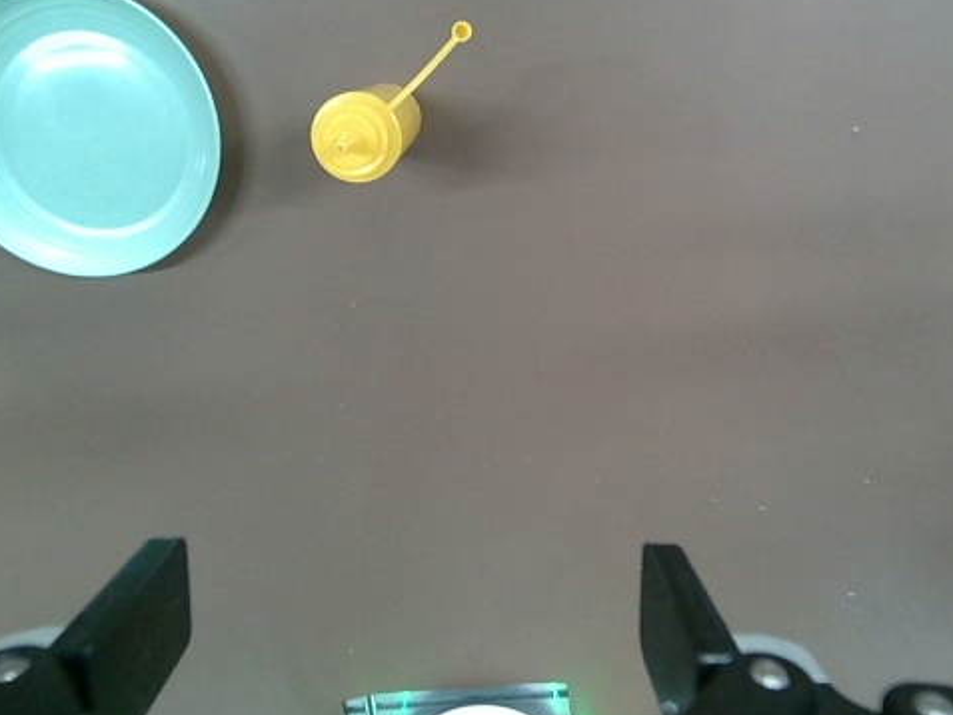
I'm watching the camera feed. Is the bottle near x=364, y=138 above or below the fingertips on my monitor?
above
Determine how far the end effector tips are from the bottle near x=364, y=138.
10.7 inches
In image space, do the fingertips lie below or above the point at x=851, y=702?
above
